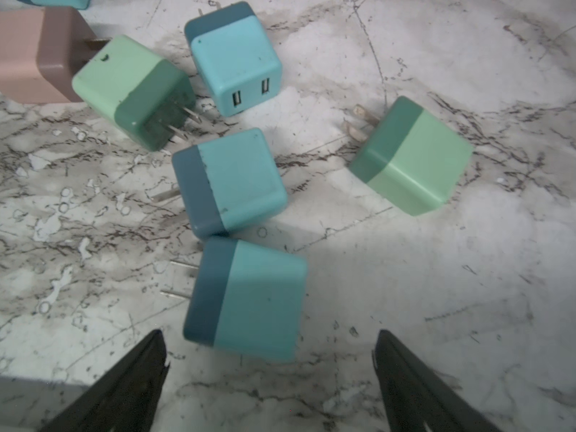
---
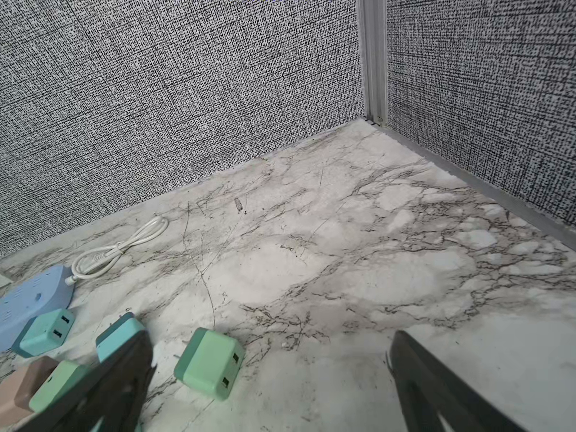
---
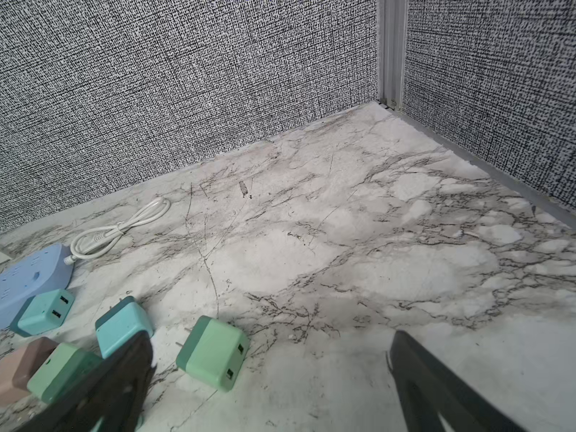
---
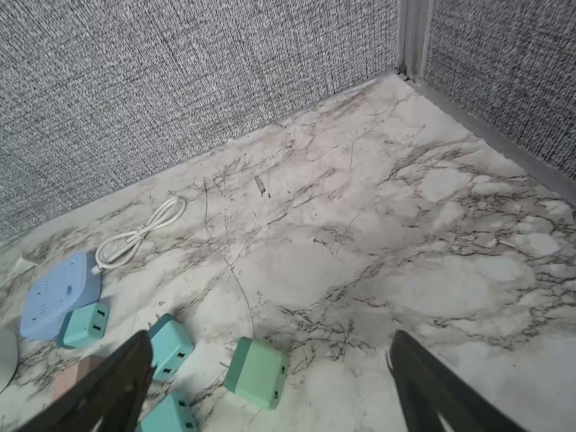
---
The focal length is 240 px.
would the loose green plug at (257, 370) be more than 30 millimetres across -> Yes.
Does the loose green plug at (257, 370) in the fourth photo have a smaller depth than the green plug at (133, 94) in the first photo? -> No.
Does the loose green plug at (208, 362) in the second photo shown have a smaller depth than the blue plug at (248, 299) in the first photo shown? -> No.
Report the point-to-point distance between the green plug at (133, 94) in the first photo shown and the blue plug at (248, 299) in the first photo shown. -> Approximately 106 millimetres.
